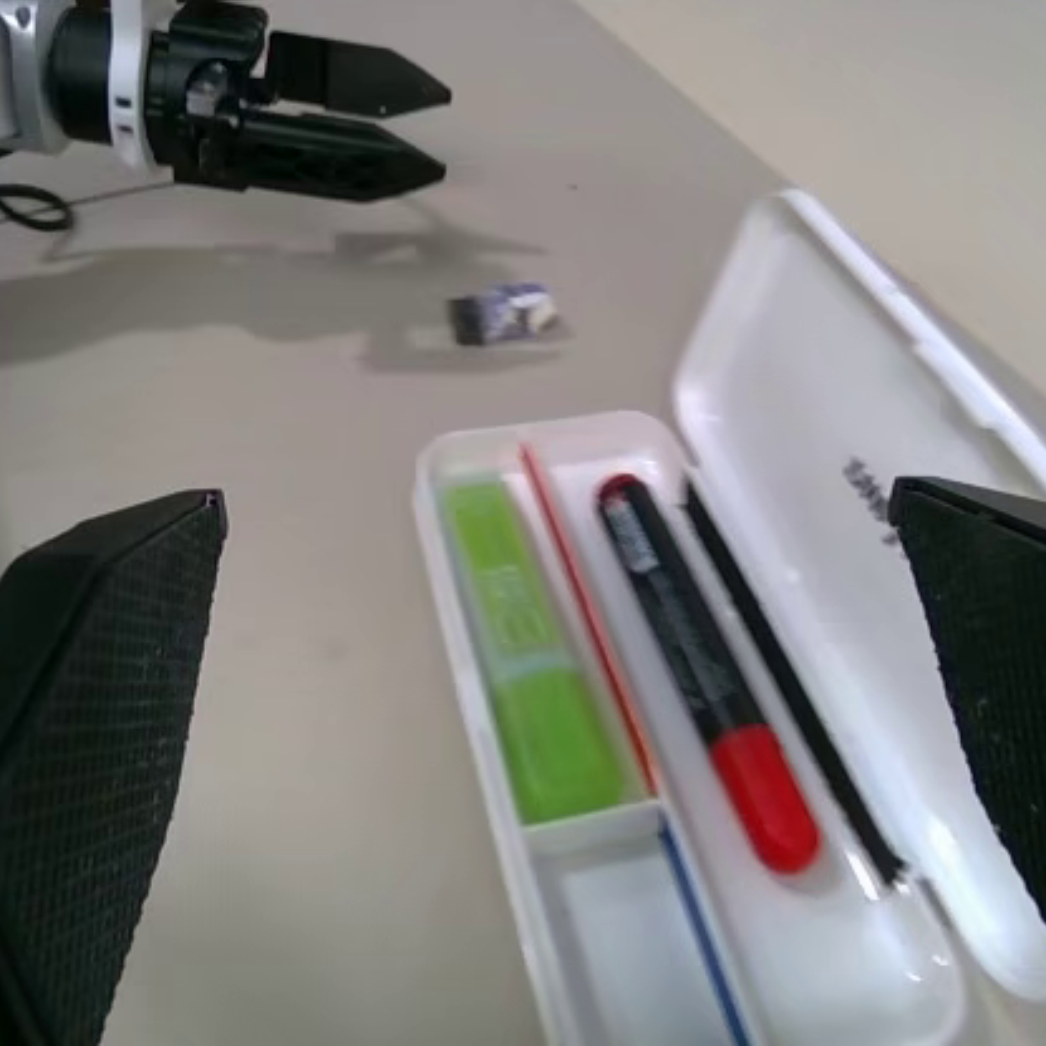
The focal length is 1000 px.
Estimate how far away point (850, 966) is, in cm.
21.7
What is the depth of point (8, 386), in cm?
36.9
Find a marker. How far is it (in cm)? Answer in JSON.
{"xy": [744, 754], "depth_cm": 24.2}
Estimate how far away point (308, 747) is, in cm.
26.0
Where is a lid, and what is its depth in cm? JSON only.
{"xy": [825, 389], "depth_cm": 27.0}
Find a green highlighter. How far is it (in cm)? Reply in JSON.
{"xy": [560, 757], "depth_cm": 24.5}
